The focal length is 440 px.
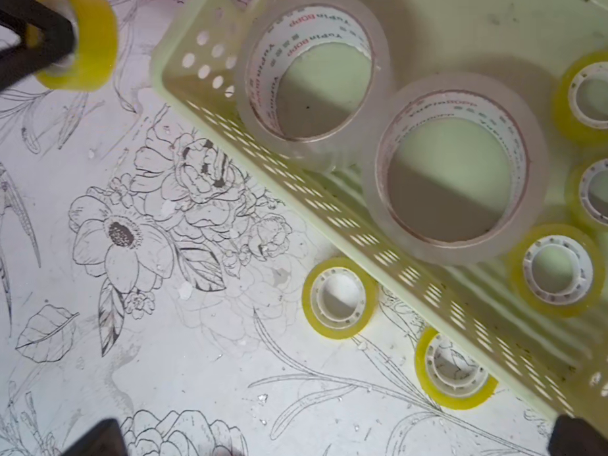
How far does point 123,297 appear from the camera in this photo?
341mm

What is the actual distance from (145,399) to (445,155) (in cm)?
26.0

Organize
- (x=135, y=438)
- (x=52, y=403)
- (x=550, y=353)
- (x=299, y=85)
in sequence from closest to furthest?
(x=550, y=353)
(x=299, y=85)
(x=135, y=438)
(x=52, y=403)

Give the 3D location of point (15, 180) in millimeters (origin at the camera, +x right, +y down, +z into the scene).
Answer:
(-230, -37, 376)

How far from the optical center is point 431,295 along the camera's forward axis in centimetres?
22.5

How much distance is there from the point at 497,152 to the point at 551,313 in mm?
94

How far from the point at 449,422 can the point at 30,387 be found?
0.305 m

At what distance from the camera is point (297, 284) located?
0.303 m

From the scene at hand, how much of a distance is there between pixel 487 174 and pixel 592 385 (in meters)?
0.121

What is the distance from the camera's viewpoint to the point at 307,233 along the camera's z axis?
0.302 metres

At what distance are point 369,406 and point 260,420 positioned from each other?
74 mm

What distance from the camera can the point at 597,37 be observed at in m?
0.250

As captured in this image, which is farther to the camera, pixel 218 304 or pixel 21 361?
pixel 21 361

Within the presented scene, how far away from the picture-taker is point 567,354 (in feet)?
0.818

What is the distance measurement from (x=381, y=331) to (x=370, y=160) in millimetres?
106

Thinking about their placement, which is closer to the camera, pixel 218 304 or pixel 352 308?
pixel 352 308

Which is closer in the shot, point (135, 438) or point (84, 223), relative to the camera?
point (135, 438)

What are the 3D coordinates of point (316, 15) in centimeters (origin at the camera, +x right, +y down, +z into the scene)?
(0.8, -12.4, 26.9)

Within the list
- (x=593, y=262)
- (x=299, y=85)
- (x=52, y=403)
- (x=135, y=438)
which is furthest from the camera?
(x=52, y=403)

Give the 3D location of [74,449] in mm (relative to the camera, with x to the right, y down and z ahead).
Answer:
(-43, 38, 90)

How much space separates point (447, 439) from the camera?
27.0 centimetres

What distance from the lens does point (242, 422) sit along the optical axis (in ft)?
1.016

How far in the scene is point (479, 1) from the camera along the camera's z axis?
0.892ft
